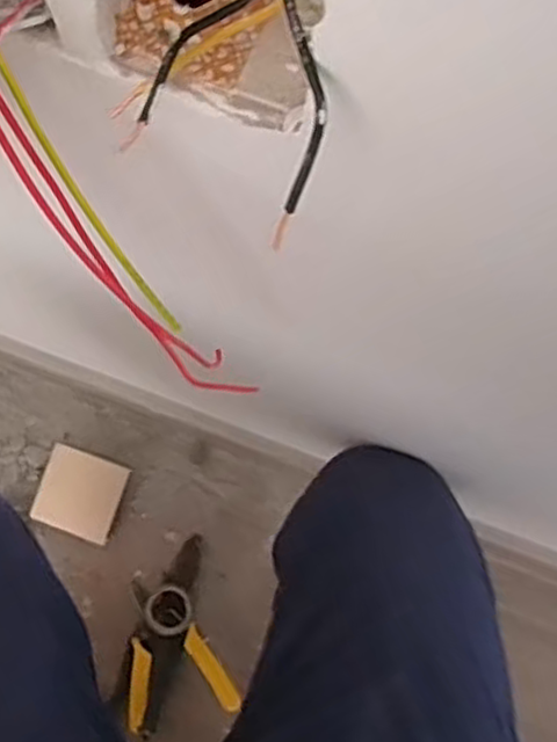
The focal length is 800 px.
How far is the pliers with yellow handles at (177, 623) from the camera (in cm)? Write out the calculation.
Endpoints: (189, 536), (232, 715)
Real size ~ 18.3 cm
Size in pixels = sqrt((232 - 189)**2 + (715 - 536)**2) = 184 px
Distance from the camera = focal length * real size / size in pixels = 800 * 18.3 / 184 = 79.6 cm
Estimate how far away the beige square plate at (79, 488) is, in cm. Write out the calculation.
Endpoints: (94, 454), (65, 533)
Real size ~ 8.8 cm
Size in pixels = sqrt((94 - 65)**2 + (533 - 454)**2) = 84 px
Distance from the camera = focal length * real size / size in pixels = 800 * 8.8 / 84 = 83.8 cm
